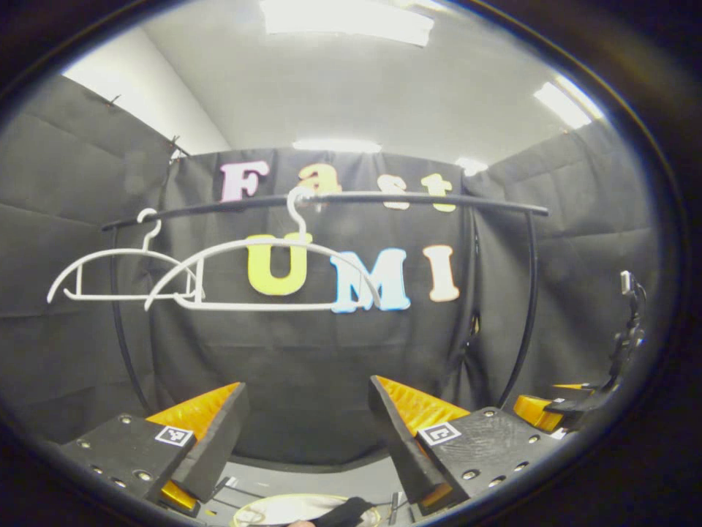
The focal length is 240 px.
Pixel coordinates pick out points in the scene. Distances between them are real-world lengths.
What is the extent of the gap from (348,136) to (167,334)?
3.129 meters

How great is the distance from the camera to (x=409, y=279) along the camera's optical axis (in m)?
1.078

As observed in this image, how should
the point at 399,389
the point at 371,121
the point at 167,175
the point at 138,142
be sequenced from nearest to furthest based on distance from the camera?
the point at 399,389, the point at 138,142, the point at 167,175, the point at 371,121

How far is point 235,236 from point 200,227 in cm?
20.8

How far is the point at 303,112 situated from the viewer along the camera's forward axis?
2.236 metres

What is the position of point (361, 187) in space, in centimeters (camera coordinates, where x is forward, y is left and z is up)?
(114.9, -6.7, 44.5)

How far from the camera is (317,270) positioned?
1069 millimetres

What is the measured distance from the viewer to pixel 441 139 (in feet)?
8.381

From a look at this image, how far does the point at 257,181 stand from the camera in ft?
3.797

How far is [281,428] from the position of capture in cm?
85.1

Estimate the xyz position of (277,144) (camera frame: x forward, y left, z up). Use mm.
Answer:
(2834, 968, 1956)

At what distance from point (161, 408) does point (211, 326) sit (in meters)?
0.634

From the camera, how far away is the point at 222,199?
3.630 feet

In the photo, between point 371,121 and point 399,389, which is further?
point 371,121

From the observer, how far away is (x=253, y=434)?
32.22 inches

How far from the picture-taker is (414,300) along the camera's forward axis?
3.509 ft

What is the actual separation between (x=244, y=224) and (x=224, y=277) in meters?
0.328

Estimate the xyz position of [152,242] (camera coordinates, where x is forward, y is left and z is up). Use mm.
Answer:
(897, 1030, 134)

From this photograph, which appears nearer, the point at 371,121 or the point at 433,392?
the point at 433,392

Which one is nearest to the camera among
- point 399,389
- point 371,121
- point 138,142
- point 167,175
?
point 399,389

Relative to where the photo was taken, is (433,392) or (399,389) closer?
(399,389)

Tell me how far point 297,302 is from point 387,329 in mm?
433

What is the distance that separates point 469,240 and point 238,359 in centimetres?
130.0
